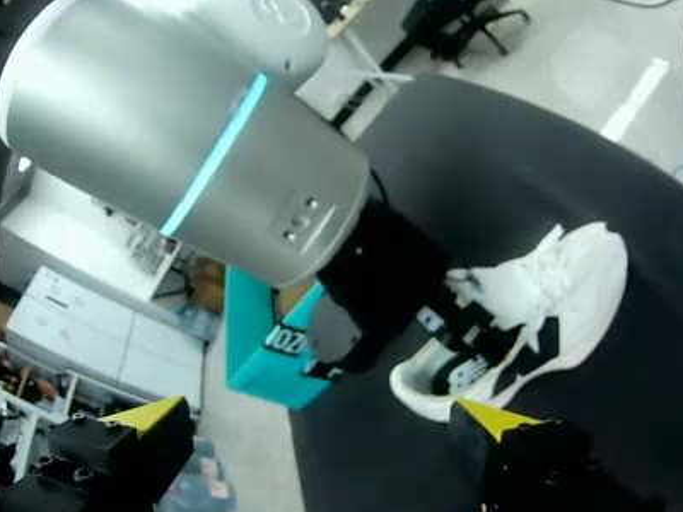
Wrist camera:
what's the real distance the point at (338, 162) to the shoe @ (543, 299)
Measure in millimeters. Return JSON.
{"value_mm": 252}
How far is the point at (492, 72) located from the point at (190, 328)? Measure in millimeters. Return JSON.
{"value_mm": 3313}
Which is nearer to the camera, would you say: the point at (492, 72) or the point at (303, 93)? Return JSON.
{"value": "point at (492, 72)"}
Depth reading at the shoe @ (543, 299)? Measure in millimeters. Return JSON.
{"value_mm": 304}
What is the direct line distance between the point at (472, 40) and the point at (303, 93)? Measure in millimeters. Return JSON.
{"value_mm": 1527}
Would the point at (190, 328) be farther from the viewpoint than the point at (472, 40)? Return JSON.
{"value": true}
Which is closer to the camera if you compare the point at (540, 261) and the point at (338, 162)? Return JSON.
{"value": "point at (338, 162)"}
